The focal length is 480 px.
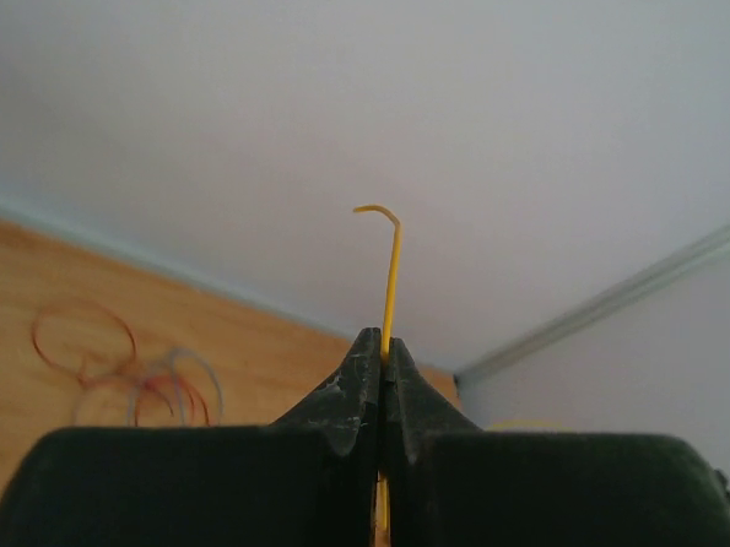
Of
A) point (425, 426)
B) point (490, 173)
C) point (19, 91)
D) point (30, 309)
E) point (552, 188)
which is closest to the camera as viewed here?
point (425, 426)

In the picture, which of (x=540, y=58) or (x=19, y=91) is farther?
(x=540, y=58)

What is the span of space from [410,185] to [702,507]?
605 mm

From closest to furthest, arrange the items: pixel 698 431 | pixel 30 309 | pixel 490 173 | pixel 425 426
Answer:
pixel 425 426 → pixel 30 309 → pixel 490 173 → pixel 698 431

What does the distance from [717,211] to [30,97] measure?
0.96 m

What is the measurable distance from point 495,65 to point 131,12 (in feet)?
1.13

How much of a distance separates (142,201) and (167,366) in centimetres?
19.4

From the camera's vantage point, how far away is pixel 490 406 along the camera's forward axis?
1057 millimetres

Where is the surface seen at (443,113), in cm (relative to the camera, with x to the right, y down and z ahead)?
(8.9, -18.0, 54.0)

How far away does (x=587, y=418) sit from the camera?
909mm

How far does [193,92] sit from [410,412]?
18.60 inches

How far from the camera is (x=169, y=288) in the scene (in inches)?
24.84

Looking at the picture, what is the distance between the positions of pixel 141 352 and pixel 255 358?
162mm

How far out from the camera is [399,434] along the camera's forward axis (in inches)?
2.91

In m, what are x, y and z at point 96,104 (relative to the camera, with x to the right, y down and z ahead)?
(-0.258, -0.162, 0.469)

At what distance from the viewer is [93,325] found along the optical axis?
0.53 meters

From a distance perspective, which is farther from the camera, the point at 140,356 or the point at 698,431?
the point at 698,431

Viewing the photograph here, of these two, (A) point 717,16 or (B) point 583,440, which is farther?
(A) point 717,16

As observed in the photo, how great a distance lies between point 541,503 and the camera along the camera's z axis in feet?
0.10

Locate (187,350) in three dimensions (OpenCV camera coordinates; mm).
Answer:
(-220, 95, 598)

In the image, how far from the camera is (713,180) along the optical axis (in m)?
0.71

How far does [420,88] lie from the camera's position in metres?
0.51

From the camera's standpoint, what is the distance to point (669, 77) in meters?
0.55
